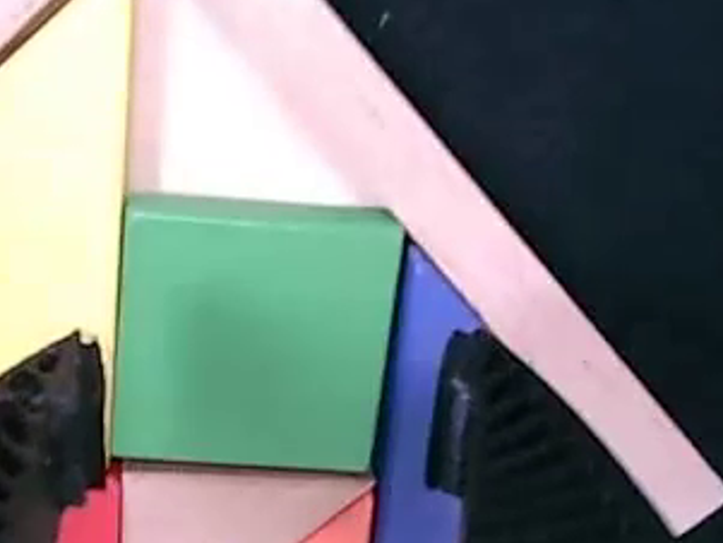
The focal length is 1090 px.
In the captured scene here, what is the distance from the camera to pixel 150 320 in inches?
5.72

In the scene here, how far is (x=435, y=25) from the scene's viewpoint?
147mm

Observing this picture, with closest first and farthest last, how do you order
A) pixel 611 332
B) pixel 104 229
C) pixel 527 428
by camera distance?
1. pixel 527 428
2. pixel 104 229
3. pixel 611 332

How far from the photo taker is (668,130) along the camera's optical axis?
158 mm

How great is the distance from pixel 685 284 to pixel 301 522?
65 mm

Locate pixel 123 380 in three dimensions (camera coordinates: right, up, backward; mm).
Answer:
(-32, -15, -147)

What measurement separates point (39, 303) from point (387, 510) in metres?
0.059

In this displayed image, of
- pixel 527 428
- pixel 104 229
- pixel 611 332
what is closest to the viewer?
pixel 527 428

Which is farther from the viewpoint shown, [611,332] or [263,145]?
[611,332]

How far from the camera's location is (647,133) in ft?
0.516

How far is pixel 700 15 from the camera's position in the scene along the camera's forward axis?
153 millimetres

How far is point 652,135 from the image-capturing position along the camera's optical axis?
0.158 m

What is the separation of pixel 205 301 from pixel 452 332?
3.3 cm

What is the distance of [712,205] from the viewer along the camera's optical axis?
162 millimetres

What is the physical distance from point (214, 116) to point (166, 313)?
1.07 inches

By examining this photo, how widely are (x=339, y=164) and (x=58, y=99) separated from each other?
1.51 inches

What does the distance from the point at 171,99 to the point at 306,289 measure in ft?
0.102

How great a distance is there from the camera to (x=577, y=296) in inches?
6.42

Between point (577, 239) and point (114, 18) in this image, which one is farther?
point (577, 239)

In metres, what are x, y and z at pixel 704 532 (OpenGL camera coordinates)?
(0.052, -0.040, -0.180)

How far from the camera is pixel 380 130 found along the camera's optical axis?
5.75 inches

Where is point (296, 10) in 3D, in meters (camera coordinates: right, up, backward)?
(-0.008, 0.033, -0.139)
